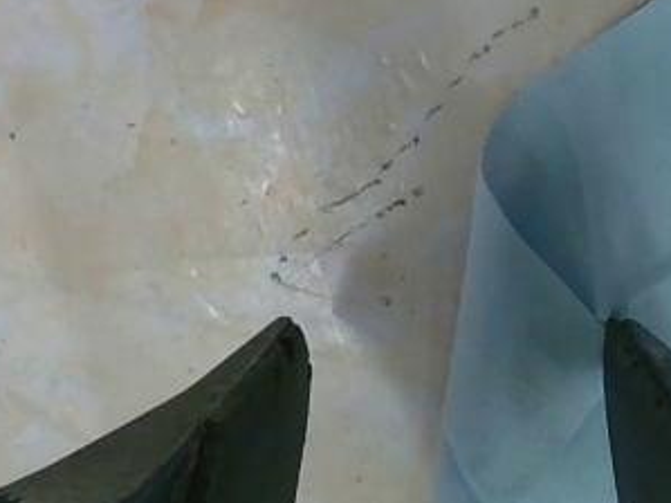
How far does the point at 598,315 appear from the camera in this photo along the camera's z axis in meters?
0.15

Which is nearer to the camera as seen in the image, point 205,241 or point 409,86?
point 409,86

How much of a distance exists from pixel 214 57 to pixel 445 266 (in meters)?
0.06

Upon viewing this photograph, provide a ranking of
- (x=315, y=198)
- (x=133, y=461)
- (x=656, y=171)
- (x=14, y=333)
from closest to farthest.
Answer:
(x=133, y=461)
(x=656, y=171)
(x=315, y=198)
(x=14, y=333)

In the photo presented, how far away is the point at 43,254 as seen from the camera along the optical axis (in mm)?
181

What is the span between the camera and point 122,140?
0.550 feet

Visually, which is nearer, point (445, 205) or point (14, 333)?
point (445, 205)

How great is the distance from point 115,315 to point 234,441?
0.08 meters

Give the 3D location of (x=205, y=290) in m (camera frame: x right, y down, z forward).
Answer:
(-0.024, 0.007, 0.171)

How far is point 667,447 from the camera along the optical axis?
100 millimetres

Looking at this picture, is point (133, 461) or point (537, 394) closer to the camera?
point (133, 461)

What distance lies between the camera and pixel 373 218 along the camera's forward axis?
0.509 feet

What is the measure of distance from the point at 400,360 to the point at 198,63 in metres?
0.06

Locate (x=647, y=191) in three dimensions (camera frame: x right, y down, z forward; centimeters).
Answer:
(5.1, -1.0, 13.8)

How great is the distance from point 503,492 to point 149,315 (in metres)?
0.08

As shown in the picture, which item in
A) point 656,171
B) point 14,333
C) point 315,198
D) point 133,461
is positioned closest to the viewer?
point 133,461

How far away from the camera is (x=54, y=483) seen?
3.45 inches

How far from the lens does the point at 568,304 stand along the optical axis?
0.15 meters

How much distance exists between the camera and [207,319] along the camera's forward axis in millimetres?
173

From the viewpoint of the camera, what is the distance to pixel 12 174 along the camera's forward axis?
178mm

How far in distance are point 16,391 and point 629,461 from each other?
5.10 inches

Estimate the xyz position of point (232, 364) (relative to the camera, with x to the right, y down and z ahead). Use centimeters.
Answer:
(-1.4, 1.6, 12.6)

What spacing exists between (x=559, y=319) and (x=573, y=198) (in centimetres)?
2.1
